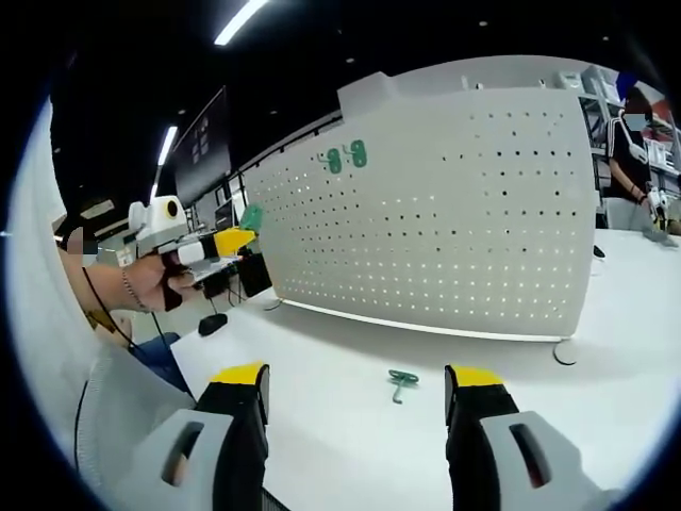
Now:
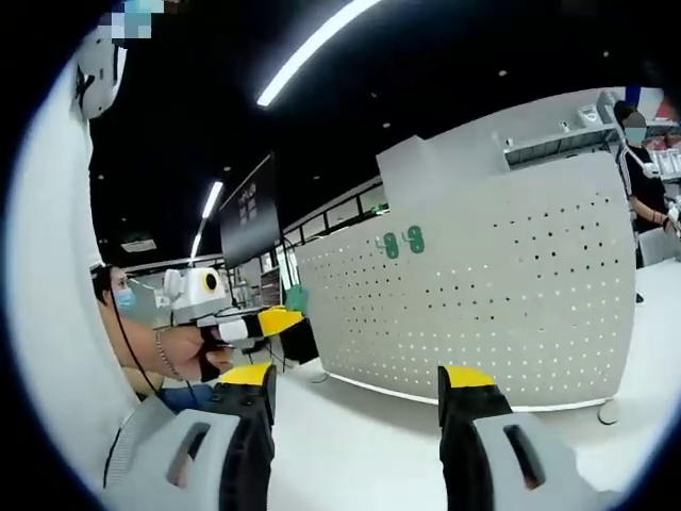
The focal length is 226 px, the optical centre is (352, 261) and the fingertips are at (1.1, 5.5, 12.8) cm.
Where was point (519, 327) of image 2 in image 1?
[471, 250]
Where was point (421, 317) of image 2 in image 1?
[369, 237]
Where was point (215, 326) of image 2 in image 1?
[175, 250]
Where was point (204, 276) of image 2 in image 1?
[166, 203]
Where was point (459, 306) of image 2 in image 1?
[406, 224]
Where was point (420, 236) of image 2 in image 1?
[363, 150]
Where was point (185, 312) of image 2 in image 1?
[148, 241]
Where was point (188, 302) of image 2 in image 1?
[151, 231]
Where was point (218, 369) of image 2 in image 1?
[180, 296]
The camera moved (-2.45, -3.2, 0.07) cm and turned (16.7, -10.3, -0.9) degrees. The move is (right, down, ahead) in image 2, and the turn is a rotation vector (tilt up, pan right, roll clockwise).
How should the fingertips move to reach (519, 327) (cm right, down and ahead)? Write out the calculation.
Same point in image 1: (471, 250)
Lens distortion: too large to triangulate
Depth ≈ 24.5 cm
Right of the camera ≈ 23.6 cm
Down from the camera ≈ 9.3 cm
Offset = (right, down, depth) - fingertips = (23.6, 9.3, 24.5) - (1.1, 5.5, 12.8) = (22.5, 3.8, 11.7) cm
Between the fingers? no
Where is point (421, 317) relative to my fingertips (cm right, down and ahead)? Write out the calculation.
Same point in image 1: (369, 237)
Lens distortion: too large to triangulate
Depth ≈ 36.2 cm
Right of the camera ≈ 11.7 cm
Down from the camera ≈ 9.5 cm
Offset = (right, down, depth) - fingertips = (11.7, 9.5, 36.2) - (1.1, 5.5, 12.8) = (10.6, 4.0, 23.4) cm
Between the fingers? no
